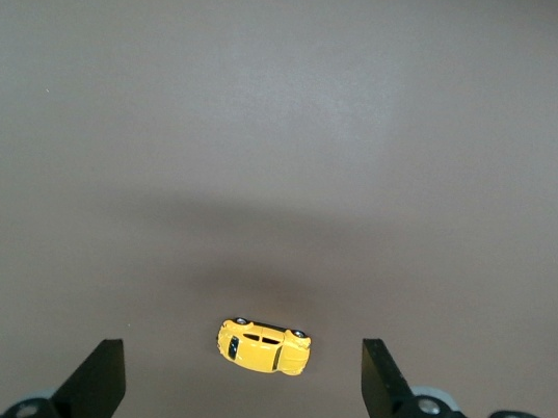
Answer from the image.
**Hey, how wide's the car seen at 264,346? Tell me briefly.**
In reality, the car seen at 264,346 is 4.9 centimeters wide.

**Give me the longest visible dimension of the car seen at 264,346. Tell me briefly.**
The true length of the car seen at 264,346, not its pixel size, is 10.6 centimeters.

